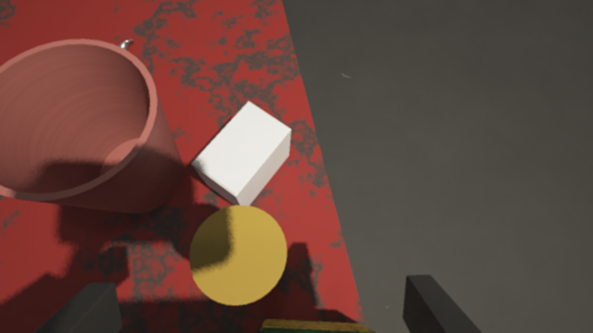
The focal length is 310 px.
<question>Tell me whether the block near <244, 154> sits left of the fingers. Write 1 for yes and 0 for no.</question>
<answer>1</answer>
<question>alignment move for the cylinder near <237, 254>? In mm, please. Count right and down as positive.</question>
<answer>-10, -12</answer>
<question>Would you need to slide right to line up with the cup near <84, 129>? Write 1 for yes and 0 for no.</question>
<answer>0</answer>
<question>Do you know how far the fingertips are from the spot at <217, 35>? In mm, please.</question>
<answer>222</answer>
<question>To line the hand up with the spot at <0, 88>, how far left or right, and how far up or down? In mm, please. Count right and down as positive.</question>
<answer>-122, -71</answer>
